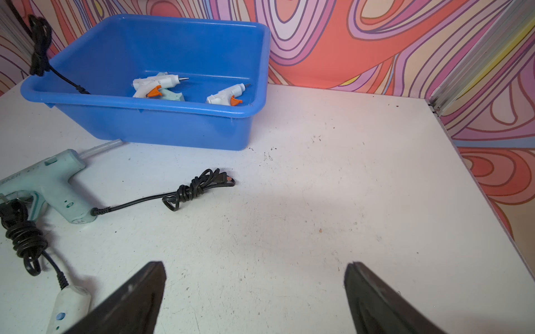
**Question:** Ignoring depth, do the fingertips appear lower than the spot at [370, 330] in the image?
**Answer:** No

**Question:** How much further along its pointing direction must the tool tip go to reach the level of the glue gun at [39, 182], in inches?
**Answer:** Roughly 8.1 inches

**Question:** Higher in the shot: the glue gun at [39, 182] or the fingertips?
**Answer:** The glue gun at [39, 182]

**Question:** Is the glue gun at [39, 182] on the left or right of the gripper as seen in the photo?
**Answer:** Left

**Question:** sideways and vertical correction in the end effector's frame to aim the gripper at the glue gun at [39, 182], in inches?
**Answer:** Left: 14.6 inches / down: 3.0 inches

